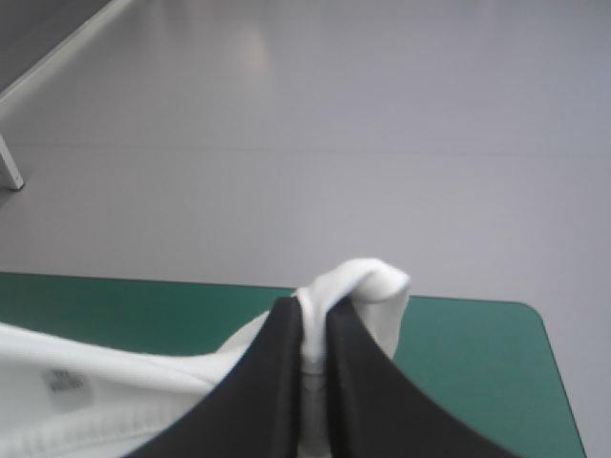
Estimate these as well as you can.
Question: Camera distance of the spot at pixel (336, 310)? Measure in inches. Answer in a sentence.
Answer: The spot at pixel (336, 310) has a depth from the camera of 4.3 inches.

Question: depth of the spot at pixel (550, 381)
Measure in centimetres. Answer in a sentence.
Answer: From where the picture was taken, the spot at pixel (550, 381) is about 65.2 centimetres away.

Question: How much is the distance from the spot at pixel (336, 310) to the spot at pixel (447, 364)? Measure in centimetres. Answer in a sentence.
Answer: The real-world distance between the spot at pixel (336, 310) and the spot at pixel (447, 364) is approximately 63.5 centimetres.

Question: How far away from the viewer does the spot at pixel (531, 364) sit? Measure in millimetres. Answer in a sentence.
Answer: The camera is separated from the spot at pixel (531, 364) by 672 millimetres.

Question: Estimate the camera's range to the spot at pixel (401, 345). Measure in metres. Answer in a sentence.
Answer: The range from the camera to the spot at pixel (401, 345) is 0.703 metres.

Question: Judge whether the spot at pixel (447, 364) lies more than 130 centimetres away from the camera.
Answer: no

